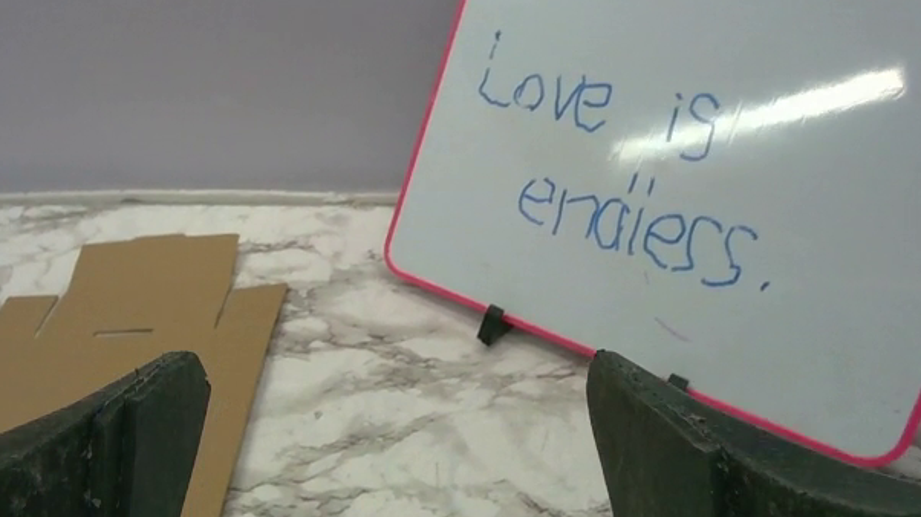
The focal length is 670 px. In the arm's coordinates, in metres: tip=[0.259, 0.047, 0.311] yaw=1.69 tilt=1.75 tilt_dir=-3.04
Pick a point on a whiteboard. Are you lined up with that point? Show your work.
Whiteboard: at (721, 162)
Where the gripper would land if it went straight down: below the picture
Offset right in the picture: about 0.206 m
Offset up in the picture: about 0.312 m
Picture right, in the arm's axes = (cos(yaw), sin(yaw)) = (cos(1.69), sin(1.69)) = (-0.119, 0.993)
Picture up, in the arm's axes = (-sin(yaw), cos(yaw)) = (-0.993, -0.119)
Move = offset right * picture right + offset up * picture up = 0.206 * (-0.119, 0.993) + 0.312 * (-0.993, -0.119) = (-0.334, 0.167) m
New position = tip + move = (0.259, 0.047) + (-0.334, 0.167) = (-0.075, 0.214) m
Length of the move = sqrt((-0.334)^2 + 0.167^2) = 0.373 m
Lined up (within 0.02 m)? 0.373 >= 0.02, so no
